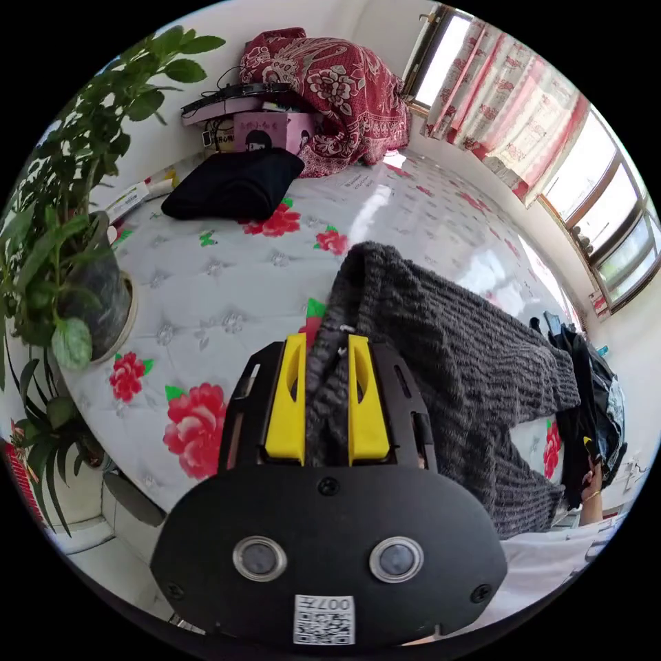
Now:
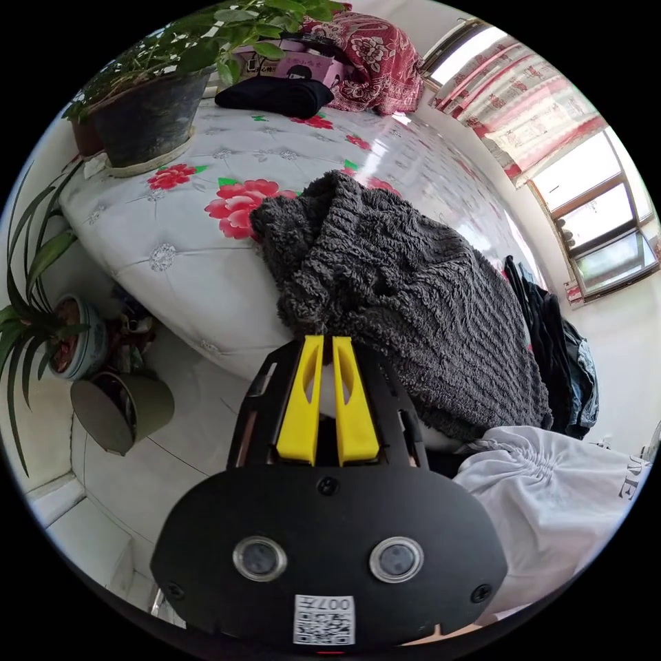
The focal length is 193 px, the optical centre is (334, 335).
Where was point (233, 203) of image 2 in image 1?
[185, 430]
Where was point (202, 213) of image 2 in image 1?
[163, 445]
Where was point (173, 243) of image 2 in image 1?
[153, 475]
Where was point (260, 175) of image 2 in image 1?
[202, 375]
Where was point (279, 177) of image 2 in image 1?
[222, 375]
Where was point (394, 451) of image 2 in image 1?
on the gripper
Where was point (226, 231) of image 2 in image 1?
[187, 471]
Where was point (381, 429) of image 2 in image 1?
on the gripper
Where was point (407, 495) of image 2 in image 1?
on the gripper
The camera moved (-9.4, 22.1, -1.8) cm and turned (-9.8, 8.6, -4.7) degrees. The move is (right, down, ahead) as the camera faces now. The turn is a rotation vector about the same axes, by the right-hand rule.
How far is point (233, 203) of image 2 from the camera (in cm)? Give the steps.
Same point in image 1: (185, 430)
Lens distortion: too large to triangulate
Estimated depth ≈ 17.4 cm
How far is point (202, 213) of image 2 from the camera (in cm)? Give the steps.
Same point in image 1: (163, 445)
Lens distortion: too large to triangulate
Estimated depth ≈ 15.7 cm
